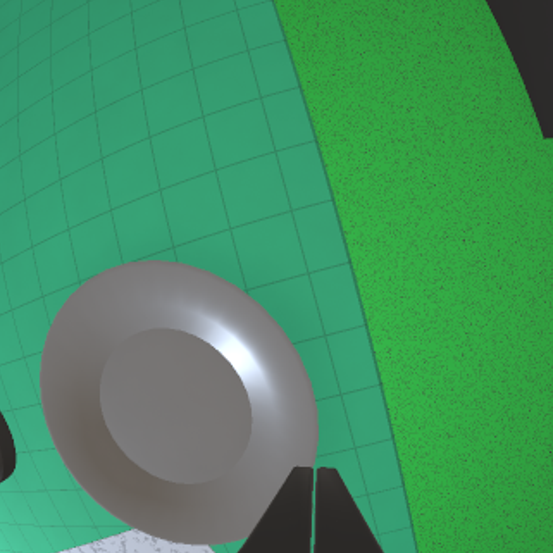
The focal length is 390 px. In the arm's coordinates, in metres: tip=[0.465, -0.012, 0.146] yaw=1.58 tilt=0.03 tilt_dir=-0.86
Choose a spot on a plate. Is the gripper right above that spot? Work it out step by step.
Plate: pixel (176, 400)
Where the gripper would land: (321, 382)
Gap right in the picture ≈ -0.089 m
Gap up in the picture ≈ -0.016 m
Picture right, in the arm's axes = (cos(yaw), sin(yaw)) = (cos(1.58), sin(1.58)) = (-0.009, 1.000)
Picture up, in the arm's axes = (-sin(yaw), cos(yaw)) = (-1.000, -0.009)
Move = gap right × picture right + gap up × picture up = -0.089 × (-0.009, 1.000) + (-0.016) × (-1.000, -0.009) = (0.017, -0.089) m
Target = tip + move = (0.465, -0.012) + (0.017, -0.089) = (0.482, -0.101) m
Distance to move = √(0.017² + (-0.089)²) = 0.091 m
Lined up (within 0.02 m)? 0.091 ≥ 0.02, so no
